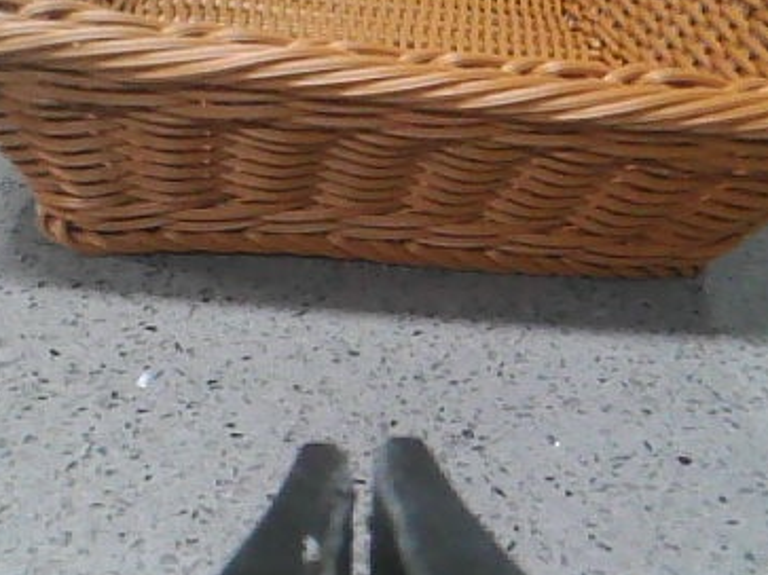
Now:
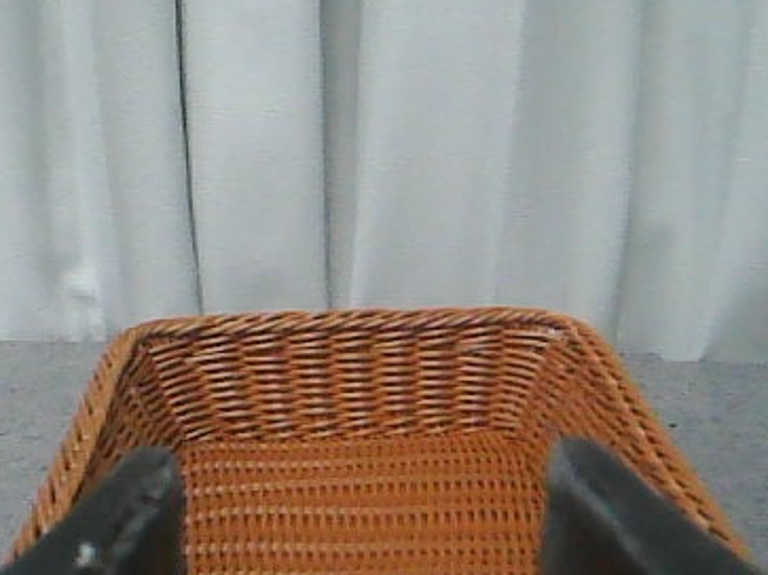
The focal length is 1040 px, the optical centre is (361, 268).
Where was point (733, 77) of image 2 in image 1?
out of view
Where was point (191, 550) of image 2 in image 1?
out of view
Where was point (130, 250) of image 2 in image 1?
out of view
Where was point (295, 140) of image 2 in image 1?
out of view
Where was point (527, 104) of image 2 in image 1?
out of view
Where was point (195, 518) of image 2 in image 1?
out of view
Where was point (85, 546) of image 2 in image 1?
on the gripper
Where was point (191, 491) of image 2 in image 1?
out of view
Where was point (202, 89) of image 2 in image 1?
out of view
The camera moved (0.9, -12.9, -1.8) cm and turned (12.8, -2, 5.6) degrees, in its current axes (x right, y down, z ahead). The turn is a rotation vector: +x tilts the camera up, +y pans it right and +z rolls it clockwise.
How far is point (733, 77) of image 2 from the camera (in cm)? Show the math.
In image 1: out of view, so can't triangulate
Depth by eye ≈ 61.3 cm
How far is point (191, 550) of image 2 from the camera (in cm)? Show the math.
In image 1: out of view, so can't triangulate
Depth by eye ≈ 43.9 cm
